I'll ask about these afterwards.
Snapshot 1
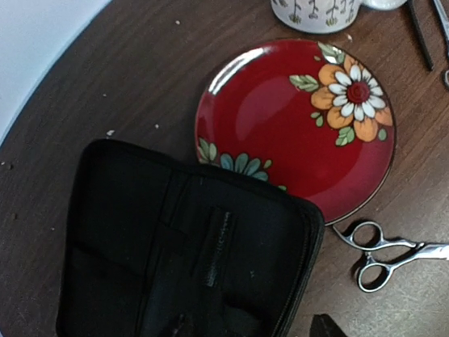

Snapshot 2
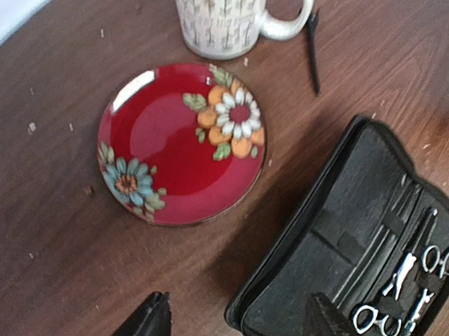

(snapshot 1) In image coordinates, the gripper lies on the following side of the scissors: left.
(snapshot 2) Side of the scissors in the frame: right.
